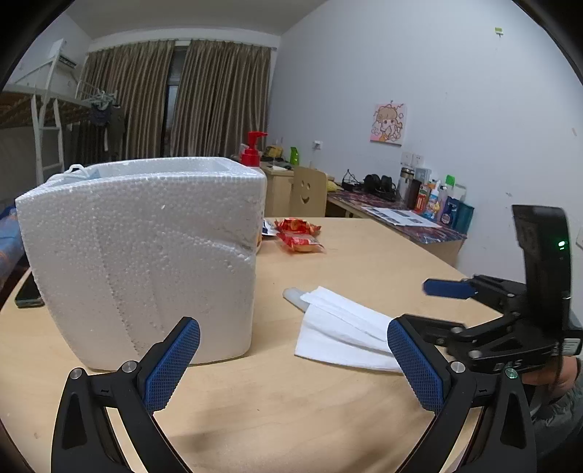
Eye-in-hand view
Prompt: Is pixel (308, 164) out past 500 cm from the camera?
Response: No.

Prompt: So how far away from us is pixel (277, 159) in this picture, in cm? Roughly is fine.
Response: 266 cm.

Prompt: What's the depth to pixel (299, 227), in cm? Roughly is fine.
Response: 46 cm.

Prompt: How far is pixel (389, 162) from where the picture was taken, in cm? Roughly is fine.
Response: 130 cm.

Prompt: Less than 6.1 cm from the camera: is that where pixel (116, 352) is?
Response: No.

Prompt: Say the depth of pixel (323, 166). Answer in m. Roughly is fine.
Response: 1.99 m.

